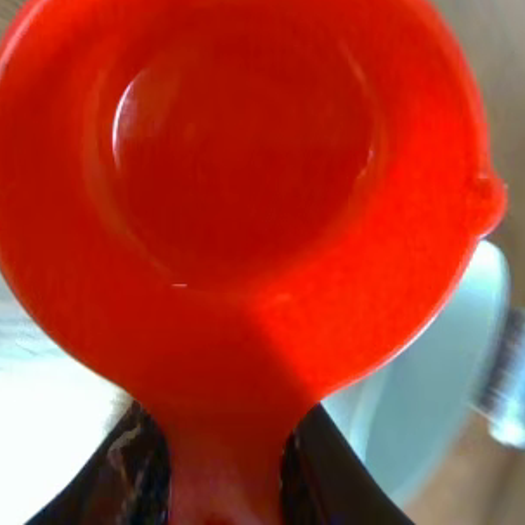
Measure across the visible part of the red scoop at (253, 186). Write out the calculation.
Physical span ≈ 7.1 cm
Opposite edges: (46, 329), (456, 47)
Apparent span = √((456 - 46)² + (329 - 47)²) = 498 px
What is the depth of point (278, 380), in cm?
8.2
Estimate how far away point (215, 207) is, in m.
0.095
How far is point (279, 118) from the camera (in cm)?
9.1
